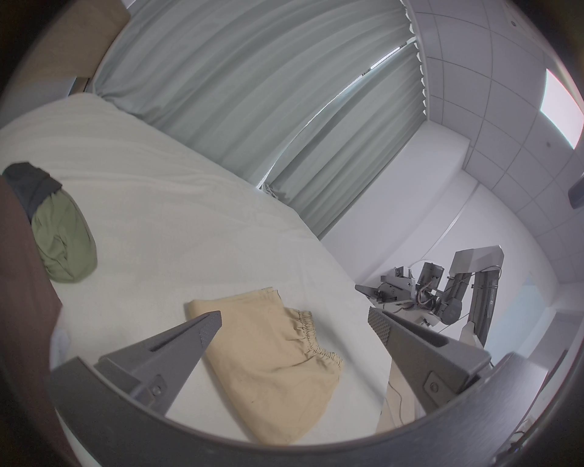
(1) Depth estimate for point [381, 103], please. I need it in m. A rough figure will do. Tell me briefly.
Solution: Measured from the camera, point [381, 103] is 1.20 metres away.
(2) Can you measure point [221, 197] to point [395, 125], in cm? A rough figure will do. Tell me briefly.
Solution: Going straight from point [221, 197] to point [395, 125] covers 220 centimetres.
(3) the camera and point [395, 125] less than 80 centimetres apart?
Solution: No
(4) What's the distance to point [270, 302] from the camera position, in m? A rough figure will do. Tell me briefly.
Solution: The camera sees point [270, 302] at a depth of 0.34 metres.
